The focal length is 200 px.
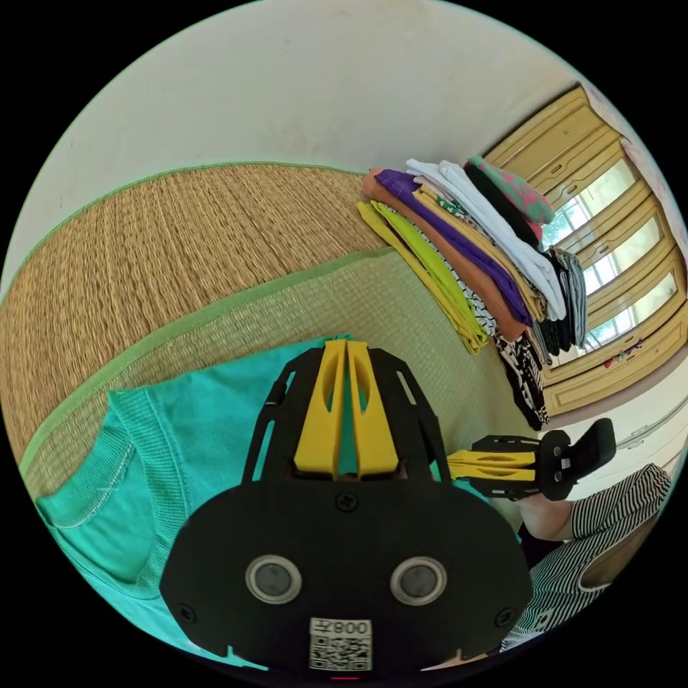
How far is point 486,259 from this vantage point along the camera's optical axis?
0.993 ft

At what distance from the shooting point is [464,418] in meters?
0.313

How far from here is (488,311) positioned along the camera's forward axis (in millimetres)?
367

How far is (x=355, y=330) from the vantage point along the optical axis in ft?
0.835

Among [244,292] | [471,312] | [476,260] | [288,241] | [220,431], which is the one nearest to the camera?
[220,431]

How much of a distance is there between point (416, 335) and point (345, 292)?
0.136 m

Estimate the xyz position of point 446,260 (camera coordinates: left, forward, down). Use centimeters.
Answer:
(-21.1, 37.7, -19.1)

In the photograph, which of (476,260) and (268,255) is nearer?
(268,255)

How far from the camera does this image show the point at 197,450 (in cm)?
11.9

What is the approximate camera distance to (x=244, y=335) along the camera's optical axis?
18.1 cm

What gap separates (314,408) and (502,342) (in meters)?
0.653

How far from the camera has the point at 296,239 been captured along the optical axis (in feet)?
0.860

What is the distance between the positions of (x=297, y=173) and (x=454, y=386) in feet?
1.776

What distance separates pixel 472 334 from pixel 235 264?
440mm

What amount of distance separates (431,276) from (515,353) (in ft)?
1.296

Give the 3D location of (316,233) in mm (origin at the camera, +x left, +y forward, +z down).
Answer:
(51, 287, -185)

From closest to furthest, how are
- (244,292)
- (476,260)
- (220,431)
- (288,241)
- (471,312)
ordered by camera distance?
(220,431) → (244,292) → (288,241) → (476,260) → (471,312)

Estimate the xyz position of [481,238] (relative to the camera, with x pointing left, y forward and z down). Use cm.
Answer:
(-25.1, 29.3, -20.9)

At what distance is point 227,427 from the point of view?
138 mm

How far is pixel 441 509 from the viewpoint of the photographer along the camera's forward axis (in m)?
0.043

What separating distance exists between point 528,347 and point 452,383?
43.6 centimetres

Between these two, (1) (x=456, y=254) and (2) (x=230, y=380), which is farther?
(1) (x=456, y=254)

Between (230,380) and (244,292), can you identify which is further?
(244,292)
